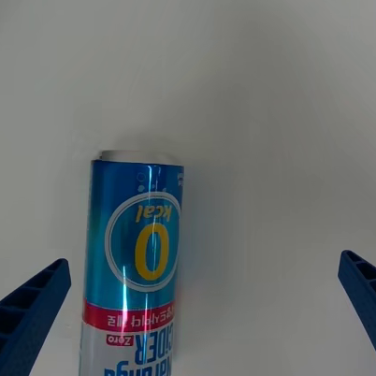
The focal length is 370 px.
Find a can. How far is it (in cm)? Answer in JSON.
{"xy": [132, 281], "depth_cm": 18.7}
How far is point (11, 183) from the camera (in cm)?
26.5
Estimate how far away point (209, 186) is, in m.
0.23
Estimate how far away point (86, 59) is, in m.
0.25
